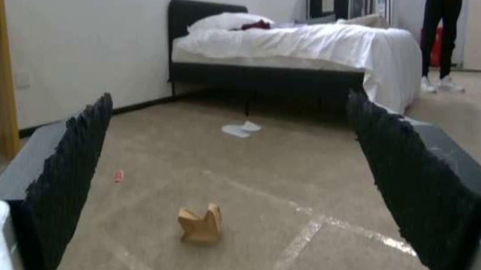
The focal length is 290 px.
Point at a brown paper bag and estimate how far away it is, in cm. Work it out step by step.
Location: (200, 224)
Edges: (182, 228), (221, 222)
Span in the image = sqrt((221 - 182)^2 + (228 - 222)^2) = 39 px
Real span ≈ 13.4 cm
Depth = focal length * real span / span in the image = 290 * 13.4 / 39 = 99.6 cm
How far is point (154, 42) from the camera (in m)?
2.96
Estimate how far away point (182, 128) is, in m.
2.24
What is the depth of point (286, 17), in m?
4.92
